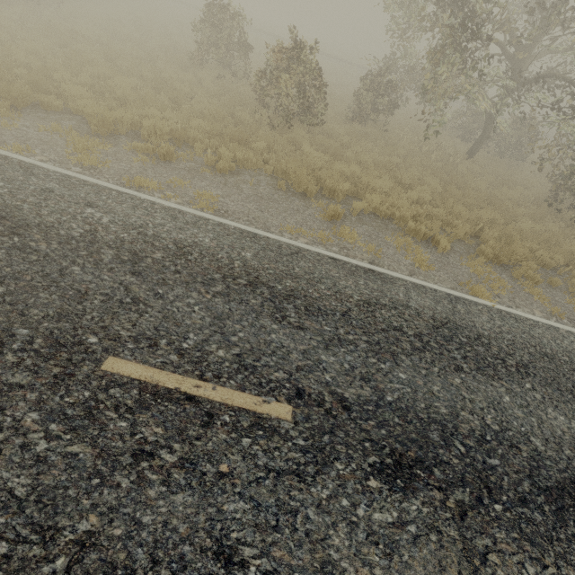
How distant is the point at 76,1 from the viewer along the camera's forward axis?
765 inches

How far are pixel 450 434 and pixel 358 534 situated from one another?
5.92 ft

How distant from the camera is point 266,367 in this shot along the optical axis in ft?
12.4

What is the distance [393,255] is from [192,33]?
23.6 metres

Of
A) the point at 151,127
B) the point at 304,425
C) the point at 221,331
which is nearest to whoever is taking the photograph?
the point at 304,425

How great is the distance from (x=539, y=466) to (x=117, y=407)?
524cm

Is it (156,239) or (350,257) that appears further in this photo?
(350,257)

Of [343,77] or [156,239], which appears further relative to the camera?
[343,77]

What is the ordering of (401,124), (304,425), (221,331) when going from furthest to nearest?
(401,124)
(221,331)
(304,425)

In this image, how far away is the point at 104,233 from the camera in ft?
15.7

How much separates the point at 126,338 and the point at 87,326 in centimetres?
49

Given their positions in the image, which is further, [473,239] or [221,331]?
[473,239]

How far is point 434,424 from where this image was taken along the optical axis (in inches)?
150

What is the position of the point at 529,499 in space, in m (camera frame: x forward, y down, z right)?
(3.42, 2.53, 2.88)

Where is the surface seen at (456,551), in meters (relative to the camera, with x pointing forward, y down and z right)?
(2.88, 2.64, 1.70)

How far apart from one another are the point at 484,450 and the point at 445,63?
40.6 feet

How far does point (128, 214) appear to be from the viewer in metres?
5.32

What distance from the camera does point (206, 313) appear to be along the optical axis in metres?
4.13

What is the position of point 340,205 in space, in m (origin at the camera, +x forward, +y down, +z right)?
(7.66, -2.19, 1.43)

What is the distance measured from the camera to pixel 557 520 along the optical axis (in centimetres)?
333

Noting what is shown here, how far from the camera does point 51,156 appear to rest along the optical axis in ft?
20.7

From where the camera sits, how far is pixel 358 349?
14.4ft

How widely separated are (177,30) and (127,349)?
2596 centimetres
